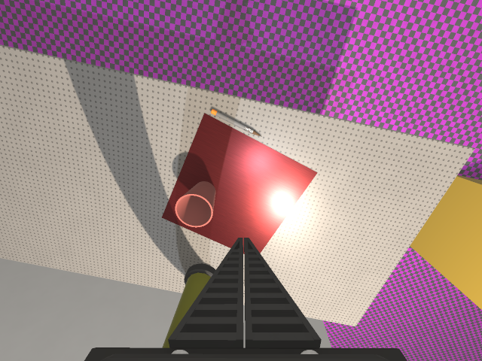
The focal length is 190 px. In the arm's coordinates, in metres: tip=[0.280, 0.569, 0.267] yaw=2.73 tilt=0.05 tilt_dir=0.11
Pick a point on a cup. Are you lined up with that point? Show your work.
Cup: at (196, 206)
Going straight down, the gripper lands at: (249, 148)
Gap right in the picture ≈ -0.109 m
Gap up in the picture ≈ -0.117 m
Picture right, in the arm's axes = (cos(yaw), sin(yaw)) = (cos(2.73), sin(2.73)) = (-0.916, 0.400)
Picture up, in the arm's axes = (-sin(yaw), cos(yaw)) = (-0.400, -0.916)
Move = gap right * picture right + gap up * picture up = -0.109 * (-0.916, 0.400) + (-0.117) * (-0.400, -0.916) = (0.147, 0.064) m
New position = tip + move = (0.280, 0.569) + (0.147, 0.064) = (0.427, 0.633) m
Distance to move = sqrt(0.147^2 + 0.064^2) = 0.160 m
Lined up (within 0.02 m)? 0.160 >= 0.02, so no
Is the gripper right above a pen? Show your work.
Pen: at (234, 122)
Going straight down, the gripper lands at: (249, 148)
Gap right in the picture ≈ -0.028 m
Gap up in the picture ≈ 0.050 m
Picture right, in the arm's axes = (cos(yaw), sin(yaw)) = (cos(2.73), sin(2.73)) = (-0.916, 0.400)
Picture up, in the arm's axes = (-sin(yaw), cos(yaw)) = (-0.400, -0.916)
Move = gap right * picture right + gap up * picture up = -0.028 * (-0.916, 0.400) + 0.050 * (-0.400, -0.916) = (0.006, -0.057) m
New position = tip + move = (0.280, 0.569) + (0.006, -0.057) = (0.286, 0.512) m
Distance to move = sqrt(0.006^2 + (-0.057)^2) = 0.057 m
Lined up (within 0.02 m)? 0.057 >= 0.02, so no
